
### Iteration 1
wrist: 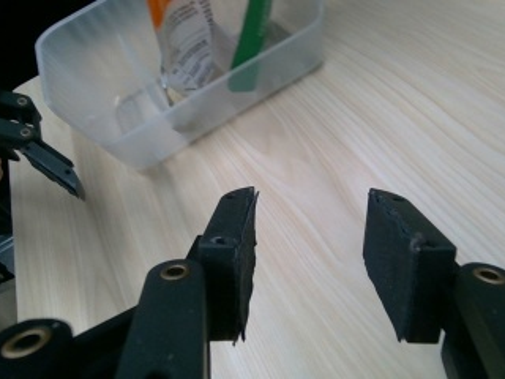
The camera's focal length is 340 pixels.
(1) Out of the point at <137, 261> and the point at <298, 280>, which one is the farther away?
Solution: The point at <137, 261>.
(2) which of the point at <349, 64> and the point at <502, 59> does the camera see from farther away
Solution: The point at <349, 64>.
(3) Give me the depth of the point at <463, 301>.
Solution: 6.0 cm.

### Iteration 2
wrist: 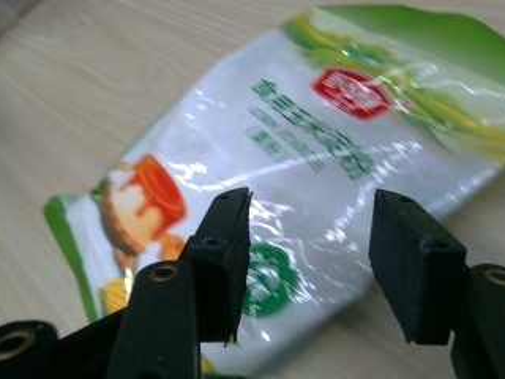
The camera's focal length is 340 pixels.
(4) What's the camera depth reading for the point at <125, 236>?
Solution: 13.2 cm.
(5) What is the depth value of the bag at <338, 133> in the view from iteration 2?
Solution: 13.7 cm.

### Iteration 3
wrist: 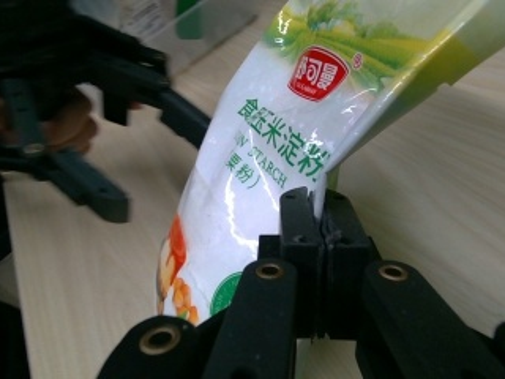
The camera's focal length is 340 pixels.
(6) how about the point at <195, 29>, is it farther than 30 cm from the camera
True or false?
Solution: True.
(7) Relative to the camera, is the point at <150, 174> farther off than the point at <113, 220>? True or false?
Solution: True.
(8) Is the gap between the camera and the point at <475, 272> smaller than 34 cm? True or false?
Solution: True.

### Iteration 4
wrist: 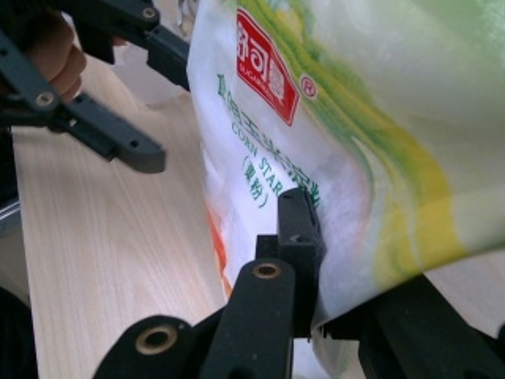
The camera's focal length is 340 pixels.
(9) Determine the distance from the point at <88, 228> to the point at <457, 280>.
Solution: 24.9 cm.
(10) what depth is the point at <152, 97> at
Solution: 31.1 cm.

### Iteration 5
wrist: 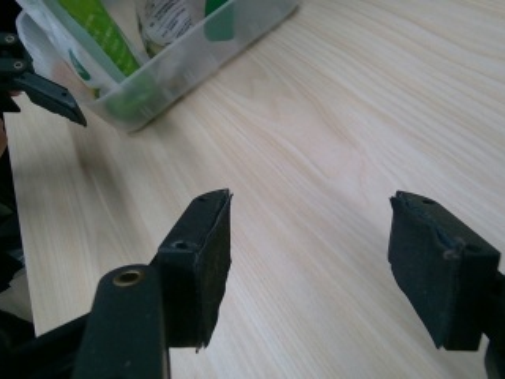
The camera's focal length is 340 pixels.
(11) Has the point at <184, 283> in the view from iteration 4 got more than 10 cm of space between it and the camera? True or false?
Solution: True.
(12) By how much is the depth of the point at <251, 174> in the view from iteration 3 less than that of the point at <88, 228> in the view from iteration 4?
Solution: 14.2 cm.
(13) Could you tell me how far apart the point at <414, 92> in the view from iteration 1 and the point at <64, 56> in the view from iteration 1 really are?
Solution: 32.4 cm.
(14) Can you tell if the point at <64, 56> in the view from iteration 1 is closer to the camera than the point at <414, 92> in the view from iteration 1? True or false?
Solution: False.
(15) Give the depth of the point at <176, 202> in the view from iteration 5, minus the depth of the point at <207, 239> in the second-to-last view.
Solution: 3.6 cm.
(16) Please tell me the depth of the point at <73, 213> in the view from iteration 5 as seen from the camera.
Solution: 31.1 cm.
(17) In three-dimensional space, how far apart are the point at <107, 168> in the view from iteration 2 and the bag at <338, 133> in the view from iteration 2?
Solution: 14.7 cm.
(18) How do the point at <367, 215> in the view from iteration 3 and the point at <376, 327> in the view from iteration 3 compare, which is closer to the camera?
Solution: The point at <376, 327> in the view from iteration 3.
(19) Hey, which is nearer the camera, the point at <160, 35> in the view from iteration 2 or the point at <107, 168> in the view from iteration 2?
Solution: The point at <107, 168> in the view from iteration 2.
